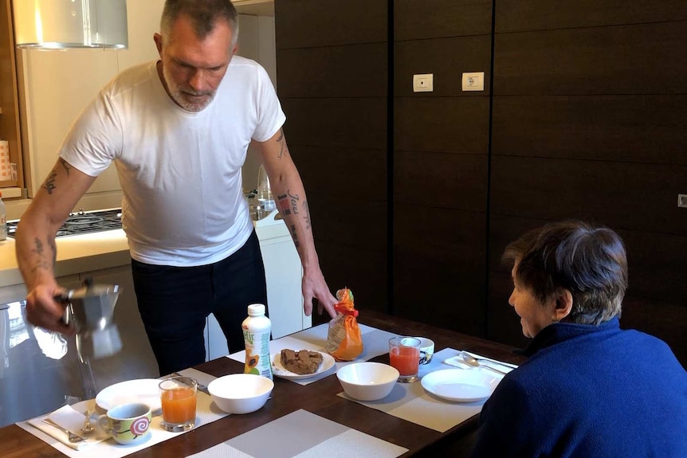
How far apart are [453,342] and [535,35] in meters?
1.89

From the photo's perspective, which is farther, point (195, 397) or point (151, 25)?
point (151, 25)

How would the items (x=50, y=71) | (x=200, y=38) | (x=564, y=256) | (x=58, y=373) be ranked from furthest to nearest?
(x=50, y=71), (x=58, y=373), (x=200, y=38), (x=564, y=256)

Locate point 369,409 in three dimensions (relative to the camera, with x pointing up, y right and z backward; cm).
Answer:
(-37, 5, -144)

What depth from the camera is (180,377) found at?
1.42 meters

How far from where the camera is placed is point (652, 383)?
1.12m

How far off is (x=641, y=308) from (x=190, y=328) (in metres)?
1.99

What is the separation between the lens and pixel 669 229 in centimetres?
294

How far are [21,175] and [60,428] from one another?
316cm

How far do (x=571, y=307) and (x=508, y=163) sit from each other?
225 centimetres

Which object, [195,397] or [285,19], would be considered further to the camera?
[285,19]

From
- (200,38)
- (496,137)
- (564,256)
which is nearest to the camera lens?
(564,256)

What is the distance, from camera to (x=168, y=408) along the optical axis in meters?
1.35

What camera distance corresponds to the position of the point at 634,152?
2.99m

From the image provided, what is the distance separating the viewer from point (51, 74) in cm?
412

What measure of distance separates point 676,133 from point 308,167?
2.06 metres

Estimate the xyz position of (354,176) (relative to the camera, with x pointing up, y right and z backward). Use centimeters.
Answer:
(30, 6, -402)

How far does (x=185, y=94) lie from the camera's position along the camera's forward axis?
5.98ft

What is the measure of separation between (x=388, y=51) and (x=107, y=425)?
112 inches

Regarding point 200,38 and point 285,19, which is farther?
point 285,19

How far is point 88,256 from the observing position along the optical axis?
7.66ft

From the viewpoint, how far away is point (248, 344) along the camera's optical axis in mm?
1534

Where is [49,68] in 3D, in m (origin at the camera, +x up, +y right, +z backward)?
(0.92, -1.70, -4.11)
